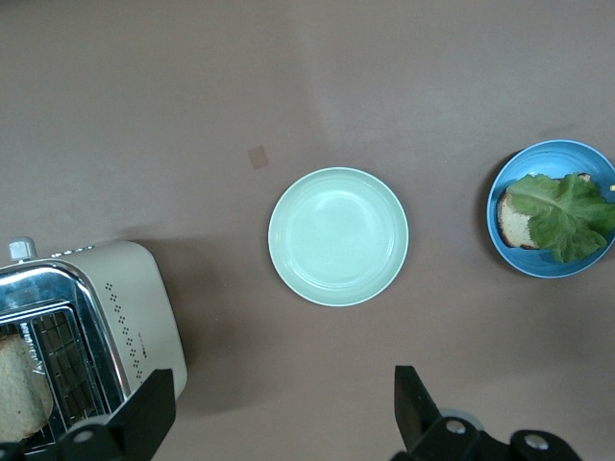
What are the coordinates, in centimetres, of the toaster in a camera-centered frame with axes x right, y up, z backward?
(-22.5, -7.5, -37.5)
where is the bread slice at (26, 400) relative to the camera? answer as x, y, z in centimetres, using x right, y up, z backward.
(-29.1, -17.1, -37.9)
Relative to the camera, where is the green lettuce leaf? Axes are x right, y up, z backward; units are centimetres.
(36.4, 2.2, -51.5)
